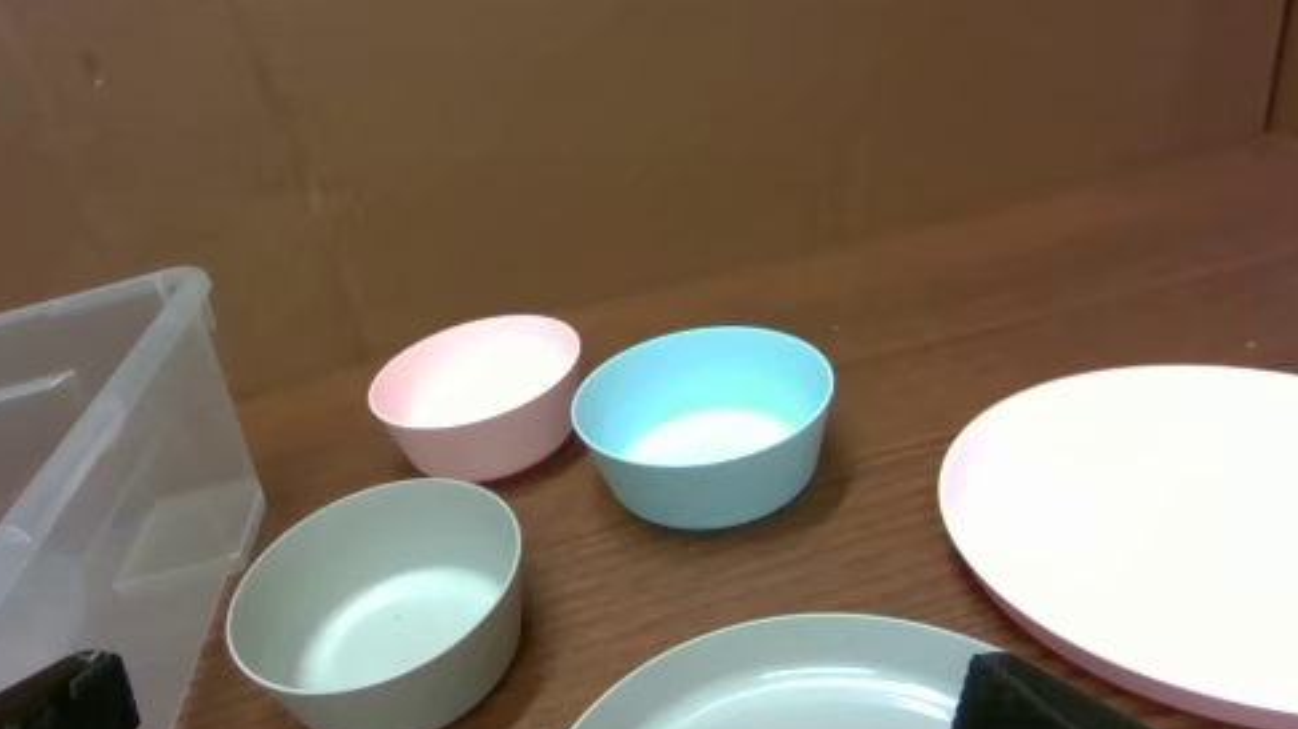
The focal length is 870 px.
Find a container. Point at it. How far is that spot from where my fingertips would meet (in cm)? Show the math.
Where the fingertips would meet: pixel (530, 704), depth ≈ 9.5 cm
Container: pixel (375, 604), depth ≈ 38.7 cm
Ahead = object depth - fingertip depth = 38.7 - 9.5 = 29.2 cm
Right of the fingertips ≈ -7.0 cm
Down from the fingertips ≈ 6.3 cm
Straight-line distance = √(ahead² + right² + down²) = √(29.2² + (-7.0)² + 6.3²) = 30.7 cm
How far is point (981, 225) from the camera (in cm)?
58.5
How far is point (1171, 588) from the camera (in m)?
0.30
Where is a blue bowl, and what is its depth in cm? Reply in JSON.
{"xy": [703, 404], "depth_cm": 45.6}
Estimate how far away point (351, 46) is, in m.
0.54
